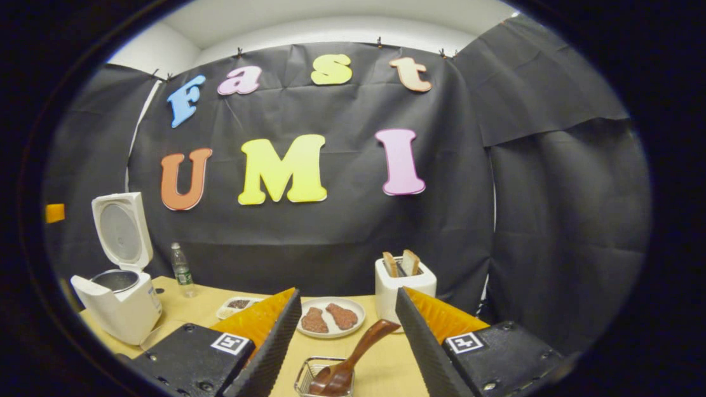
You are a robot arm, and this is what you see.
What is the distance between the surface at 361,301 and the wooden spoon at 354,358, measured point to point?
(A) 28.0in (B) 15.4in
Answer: B
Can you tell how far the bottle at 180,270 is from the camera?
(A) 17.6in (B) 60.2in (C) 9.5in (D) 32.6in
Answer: A
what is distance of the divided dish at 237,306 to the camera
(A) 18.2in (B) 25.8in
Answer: A
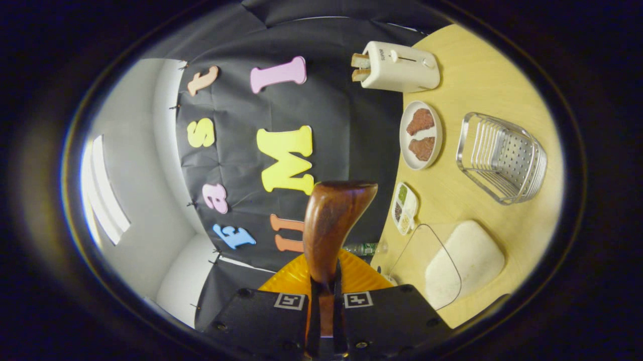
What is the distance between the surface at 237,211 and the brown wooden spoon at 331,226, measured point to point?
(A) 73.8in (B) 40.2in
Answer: B
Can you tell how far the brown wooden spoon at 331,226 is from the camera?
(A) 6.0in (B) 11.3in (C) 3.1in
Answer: C
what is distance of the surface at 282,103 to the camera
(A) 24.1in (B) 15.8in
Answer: A
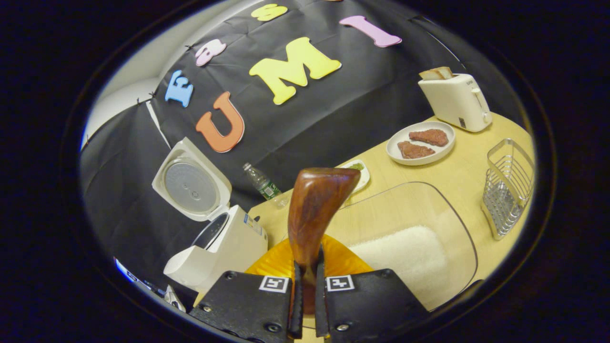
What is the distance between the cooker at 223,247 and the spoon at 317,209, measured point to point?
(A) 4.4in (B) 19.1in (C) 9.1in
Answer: C
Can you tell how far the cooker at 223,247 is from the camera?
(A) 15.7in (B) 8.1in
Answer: B
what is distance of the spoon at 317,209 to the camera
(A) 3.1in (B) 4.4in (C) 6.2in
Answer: A
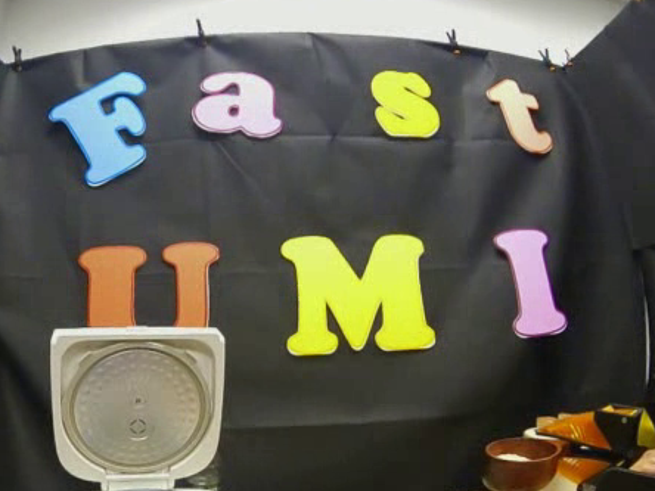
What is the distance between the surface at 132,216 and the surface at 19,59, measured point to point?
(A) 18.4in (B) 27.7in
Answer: B
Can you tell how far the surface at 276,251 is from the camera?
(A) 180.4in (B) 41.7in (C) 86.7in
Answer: B
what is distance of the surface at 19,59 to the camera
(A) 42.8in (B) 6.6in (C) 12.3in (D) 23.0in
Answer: A
